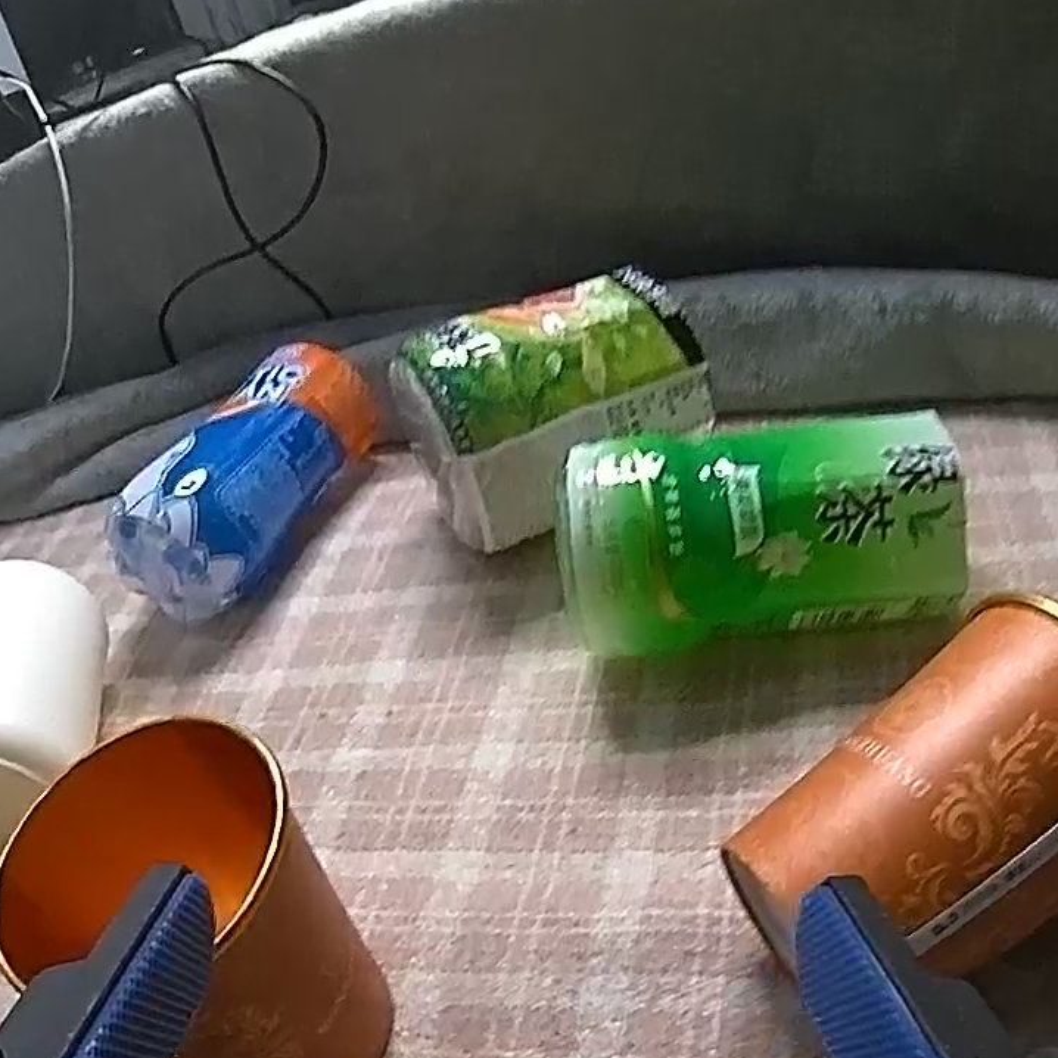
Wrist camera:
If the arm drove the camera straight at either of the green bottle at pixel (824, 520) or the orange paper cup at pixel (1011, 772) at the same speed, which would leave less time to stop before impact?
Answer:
The orange paper cup.
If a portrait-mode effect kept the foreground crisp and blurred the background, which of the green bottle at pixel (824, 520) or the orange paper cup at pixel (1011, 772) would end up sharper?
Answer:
The orange paper cup.
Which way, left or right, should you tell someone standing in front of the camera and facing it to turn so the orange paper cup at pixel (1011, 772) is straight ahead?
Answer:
Left.
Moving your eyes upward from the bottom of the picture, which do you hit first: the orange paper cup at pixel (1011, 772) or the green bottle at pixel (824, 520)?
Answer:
The orange paper cup.
